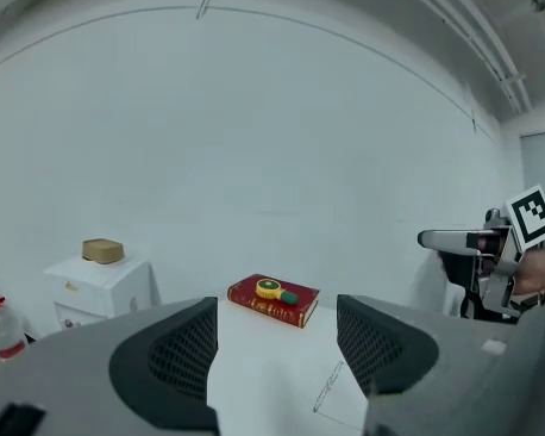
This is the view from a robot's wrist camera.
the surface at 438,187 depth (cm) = 99.1
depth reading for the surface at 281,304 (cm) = 52.6
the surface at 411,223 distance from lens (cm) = 94.5
